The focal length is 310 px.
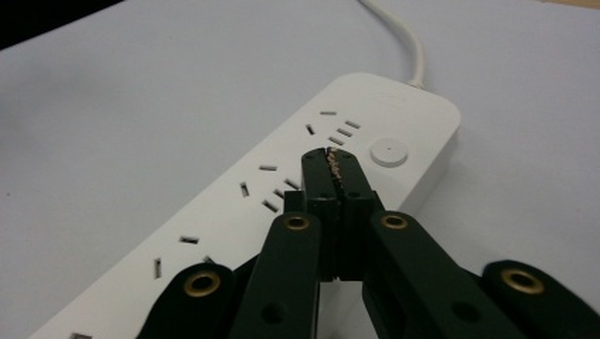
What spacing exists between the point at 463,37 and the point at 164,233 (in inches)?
10.63

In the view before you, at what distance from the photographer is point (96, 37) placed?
0.340 metres

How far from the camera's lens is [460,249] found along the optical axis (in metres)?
0.131

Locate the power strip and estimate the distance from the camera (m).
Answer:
(283, 161), 0.135 m

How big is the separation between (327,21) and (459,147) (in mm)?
204

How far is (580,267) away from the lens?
0.120m

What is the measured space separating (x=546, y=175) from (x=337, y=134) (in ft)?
0.352

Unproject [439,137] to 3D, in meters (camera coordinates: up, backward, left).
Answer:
(0.014, -0.134, -0.061)

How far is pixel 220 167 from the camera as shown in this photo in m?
0.183

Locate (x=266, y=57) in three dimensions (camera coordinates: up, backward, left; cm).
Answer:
(10.0, -27.3, 2.9)

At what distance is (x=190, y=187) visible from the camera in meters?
0.175

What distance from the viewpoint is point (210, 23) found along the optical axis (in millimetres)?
345

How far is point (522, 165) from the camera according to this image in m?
0.157

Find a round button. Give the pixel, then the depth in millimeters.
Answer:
(388, 150), 130 millimeters

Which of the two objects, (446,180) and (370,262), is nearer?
(370,262)

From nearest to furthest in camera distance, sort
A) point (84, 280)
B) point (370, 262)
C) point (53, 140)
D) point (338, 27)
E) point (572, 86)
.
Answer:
point (370, 262)
point (84, 280)
point (572, 86)
point (53, 140)
point (338, 27)

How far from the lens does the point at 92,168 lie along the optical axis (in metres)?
0.196

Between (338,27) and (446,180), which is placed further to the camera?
(338,27)
